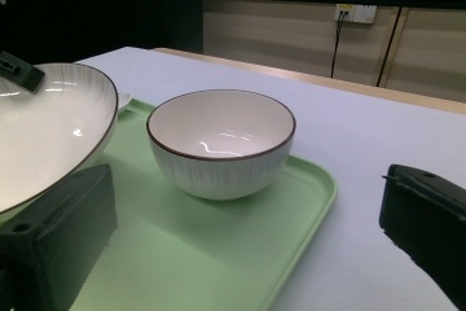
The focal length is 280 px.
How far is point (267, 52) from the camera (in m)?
1.747
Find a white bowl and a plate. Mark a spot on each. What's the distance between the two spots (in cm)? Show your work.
White bowl: pixel (220, 138), depth ≈ 27.6 cm
Plate: pixel (14, 136), depth ≈ 25.8 cm
Difference in the image plane ≈ 19.0 cm
Depth difference = 27.6 - 25.8 = 1.8 cm
Straight-line distance = √(difference in the image plane² + depth difference²) = √(19.0² + 1.8²) = 19.1 cm
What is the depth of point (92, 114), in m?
0.258
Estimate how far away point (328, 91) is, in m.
0.425
